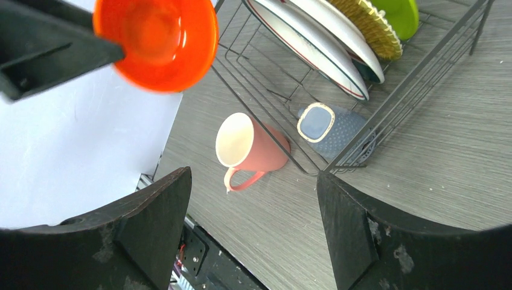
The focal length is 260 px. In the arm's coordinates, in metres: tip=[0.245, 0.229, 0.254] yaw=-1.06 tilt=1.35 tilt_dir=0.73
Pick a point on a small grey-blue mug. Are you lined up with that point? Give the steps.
Small grey-blue mug: pixel (329, 124)
Going straight down, the gripper lands at: (392, 214)
Offset right in the image ≈ -0.011 m
Offset up in the image ≈ 0.082 m
Image right, in the arm's axes = (cos(yaw), sin(yaw)) = (cos(-1.06), sin(-1.06)) = (0.489, -0.872)
Image up, in the arm's axes = (-sin(yaw), cos(yaw)) = (0.872, 0.489)
Move = offset right * image right + offset up * image up = -0.011 * (0.489, -0.872) + 0.082 * (0.872, 0.489) = (0.066, 0.050) m
Goal = tip + move = (0.245, 0.229) + (0.066, 0.050) = (0.311, 0.279) m
Distance to move = sqrt(0.066^2 + 0.050^2) = 0.083 m
Lined up (within 0.02 m)? 0.083 >= 0.02, so no
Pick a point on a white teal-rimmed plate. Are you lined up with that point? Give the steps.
White teal-rimmed plate: pixel (314, 42)
Going straight down, the gripper lands at: (392, 214)
Offset right in the image ≈ 0.013 m (measured parallel to the ground, though from here the point appears left of the landing spot)
Offset up in the image ≈ 0.133 m
Image right, in the arm's axes = (cos(yaw), sin(yaw)) = (cos(-1.06), sin(-1.06)) = (0.489, -0.872)
Image up, in the arm's axes = (-sin(yaw), cos(yaw)) = (0.872, 0.489)
Move = offset right * image right + offset up * image up = 0.013 * (0.489, -0.872) + 0.133 * (0.872, 0.489) = (0.122, 0.054) m
Goal = tip + move = (0.245, 0.229) + (0.122, 0.054) = (0.367, 0.283) m
Distance to move = sqrt(0.122^2 + 0.054^2) = 0.133 m
Lined up (within 0.02 m)? 0.133 >= 0.02, so no
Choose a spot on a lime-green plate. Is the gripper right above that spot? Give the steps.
Lime-green plate: pixel (398, 15)
Going straight down, the gripper lands at: (392, 214)
Offset right in the image ≈ 0.070 m
Offset up in the image ≈ 0.192 m
Image right, in the arm's axes = (cos(yaw), sin(yaw)) = (cos(-1.06), sin(-1.06)) = (0.489, -0.872)
Image up, in the arm's axes = (-sin(yaw), cos(yaw)) = (0.872, 0.489)
Move = offset right * image right + offset up * image up = 0.070 * (0.489, -0.872) + 0.192 * (0.872, 0.489) = (0.202, 0.033) m
Goal = tip + move = (0.245, 0.229) + (0.202, 0.033) = (0.447, 0.262) m
Distance to move = sqrt(0.202^2 + 0.033^2) = 0.205 m
Lined up (within 0.02 m)? 0.205 >= 0.02, so no
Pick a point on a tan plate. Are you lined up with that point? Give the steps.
Tan plate: pixel (365, 24)
Going straight down, the gripper lands at: (392, 214)
Offset right in the image ≈ 0.046 m (measured parallel to the ground, though from here the point appears left of the landing spot)
Offset up in the image ≈ 0.169 m
Image right, in the arm's axes = (cos(yaw), sin(yaw)) = (cos(-1.06), sin(-1.06)) = (0.489, -0.872)
Image up, in the arm's axes = (-sin(yaw), cos(yaw)) = (0.872, 0.489)
Move = offset right * image right + offset up * image up = 0.046 * (0.489, -0.872) + 0.169 * (0.872, 0.489) = (0.170, 0.043) m
Goal = tip + move = (0.245, 0.229) + (0.170, 0.043) = (0.415, 0.272) m
Distance to move = sqrt(0.170^2 + 0.043^2) = 0.175 m
Lined up (within 0.02 m)? 0.175 >= 0.02, so no
